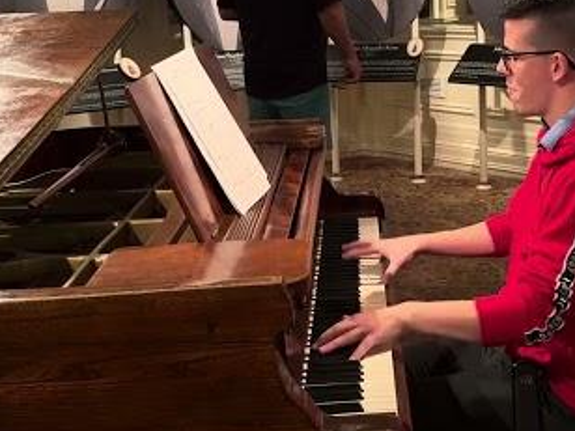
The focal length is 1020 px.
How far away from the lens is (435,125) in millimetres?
7127

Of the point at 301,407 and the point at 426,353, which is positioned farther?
the point at 426,353

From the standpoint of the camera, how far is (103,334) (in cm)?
141

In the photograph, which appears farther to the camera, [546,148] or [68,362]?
[546,148]

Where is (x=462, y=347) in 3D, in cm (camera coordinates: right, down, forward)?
(38, 29, 222)

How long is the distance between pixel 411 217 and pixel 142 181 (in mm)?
2844

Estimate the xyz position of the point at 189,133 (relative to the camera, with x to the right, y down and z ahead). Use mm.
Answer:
(-196, -166, 2075)

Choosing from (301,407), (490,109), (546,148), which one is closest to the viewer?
(301,407)

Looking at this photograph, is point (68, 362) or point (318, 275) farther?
point (318, 275)

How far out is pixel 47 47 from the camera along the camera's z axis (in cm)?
267

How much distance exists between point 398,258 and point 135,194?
0.86 metres

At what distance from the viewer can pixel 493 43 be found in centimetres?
624

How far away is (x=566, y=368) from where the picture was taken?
1857mm

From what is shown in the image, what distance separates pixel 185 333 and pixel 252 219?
0.68 metres

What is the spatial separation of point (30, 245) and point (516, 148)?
468cm

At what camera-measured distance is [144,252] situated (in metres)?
1.64

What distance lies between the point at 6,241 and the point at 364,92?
5267 mm

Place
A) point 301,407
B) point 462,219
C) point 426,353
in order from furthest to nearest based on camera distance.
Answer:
point 462,219 → point 426,353 → point 301,407

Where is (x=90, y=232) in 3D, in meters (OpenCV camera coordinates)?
(-0.46, 0.04, 2.46)

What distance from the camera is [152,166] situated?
317 cm

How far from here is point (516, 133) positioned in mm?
6597

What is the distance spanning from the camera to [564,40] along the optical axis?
187 centimetres

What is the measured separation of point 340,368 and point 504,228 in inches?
26.9
